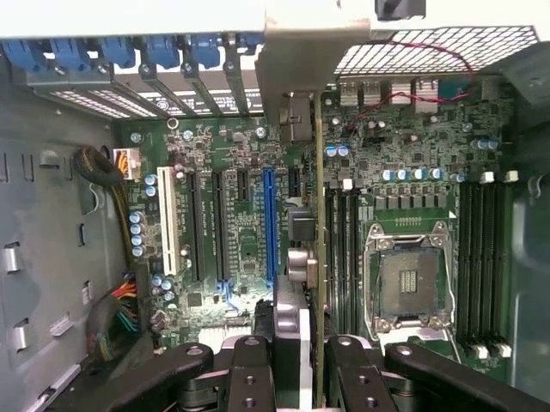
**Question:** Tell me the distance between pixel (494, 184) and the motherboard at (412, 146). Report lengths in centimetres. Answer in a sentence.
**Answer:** distance from pixel (494, 184) to the motherboard at (412, 146) is roughly 7.3 centimetres

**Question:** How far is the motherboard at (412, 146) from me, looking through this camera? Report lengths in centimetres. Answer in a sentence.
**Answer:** Along the camera's viewing axis, the motherboard at (412, 146) is 27.7 centimetres out.

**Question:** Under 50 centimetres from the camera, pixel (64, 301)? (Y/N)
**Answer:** Y

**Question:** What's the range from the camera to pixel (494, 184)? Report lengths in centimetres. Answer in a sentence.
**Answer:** Pixel (494, 184) appears at a camera distance of 27.3 centimetres.

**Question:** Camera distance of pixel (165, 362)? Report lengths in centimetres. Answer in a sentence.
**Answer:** The depth of pixel (165, 362) is 9.5 centimetres.

